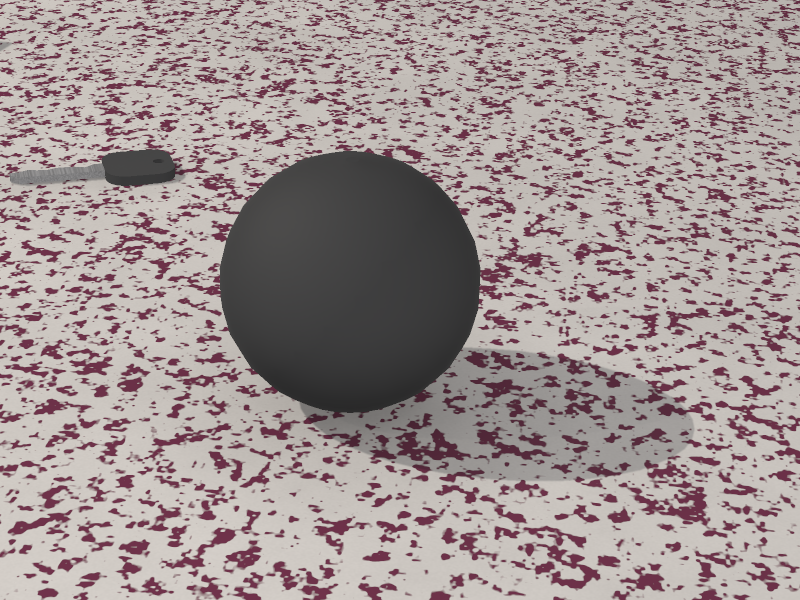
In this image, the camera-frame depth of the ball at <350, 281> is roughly 38.9 centimeters.
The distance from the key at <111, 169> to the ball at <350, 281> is 20.3 centimeters.
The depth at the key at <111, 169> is 56.8 centimeters.
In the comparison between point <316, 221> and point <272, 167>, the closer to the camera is point <316, 221>.
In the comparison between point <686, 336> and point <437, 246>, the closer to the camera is point <437, 246>.
